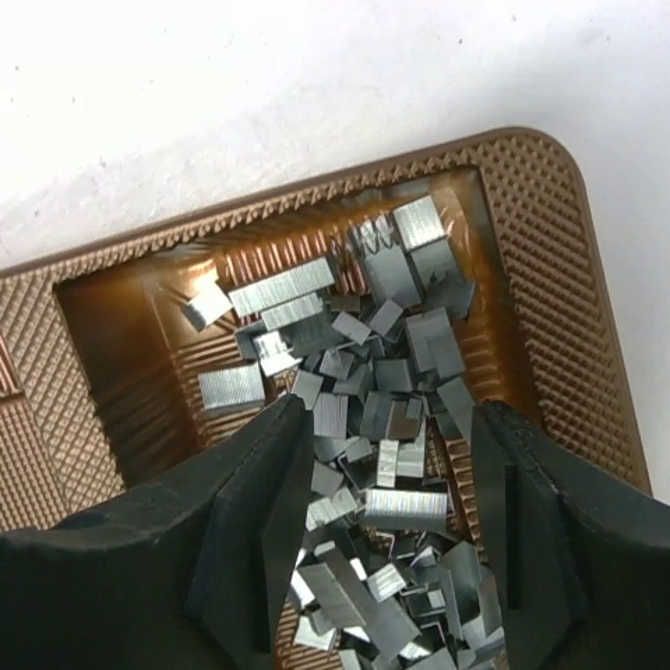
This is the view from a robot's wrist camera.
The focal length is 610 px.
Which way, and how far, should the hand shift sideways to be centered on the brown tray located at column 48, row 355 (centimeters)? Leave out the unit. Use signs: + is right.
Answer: -7.5
